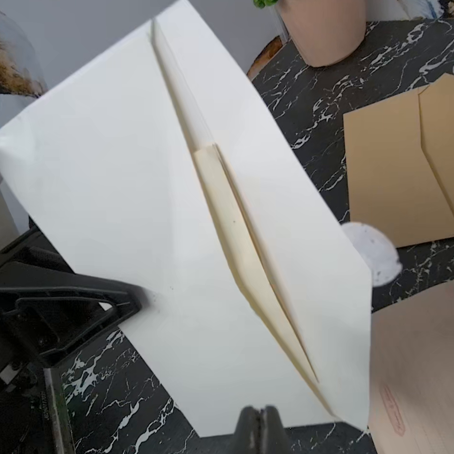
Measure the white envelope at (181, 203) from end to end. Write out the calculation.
Real span ~ 20.9 cm
Endpoints: (81, 68), (340, 419)
Apparent span = sqrt((340 - 81)**2 + (419 - 68)**2) = 436 px
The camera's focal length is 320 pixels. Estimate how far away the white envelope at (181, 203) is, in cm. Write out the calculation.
Distance = focal length * real span / apparent span = 320 * 20.9 / 436 = 15.3 cm
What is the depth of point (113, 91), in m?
0.128
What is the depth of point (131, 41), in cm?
11.9
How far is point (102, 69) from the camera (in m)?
0.125
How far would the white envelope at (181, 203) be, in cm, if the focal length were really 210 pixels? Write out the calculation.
Distance = focal length * real span / apparent span = 210 * 20.9 / 436 = 10.1 cm
